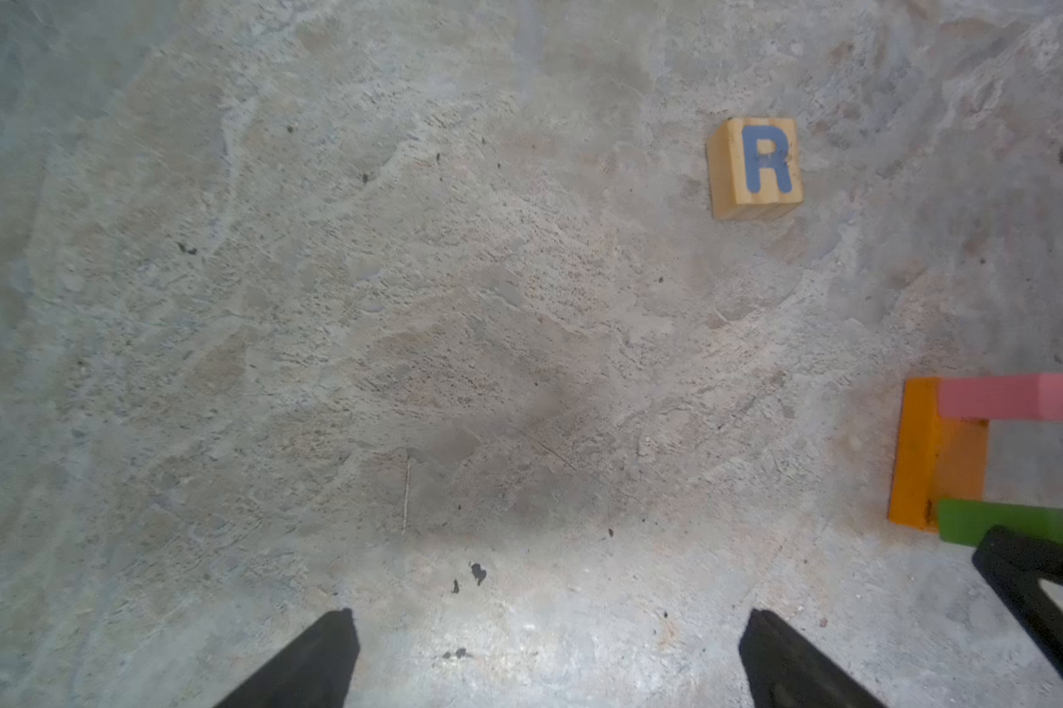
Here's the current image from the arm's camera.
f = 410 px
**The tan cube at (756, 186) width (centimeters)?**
3.2 centimeters

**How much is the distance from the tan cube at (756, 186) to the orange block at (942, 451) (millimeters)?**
123 millimeters

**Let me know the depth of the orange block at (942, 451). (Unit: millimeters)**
165 millimeters

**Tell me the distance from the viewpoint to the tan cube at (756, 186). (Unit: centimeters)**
15.3 centimeters

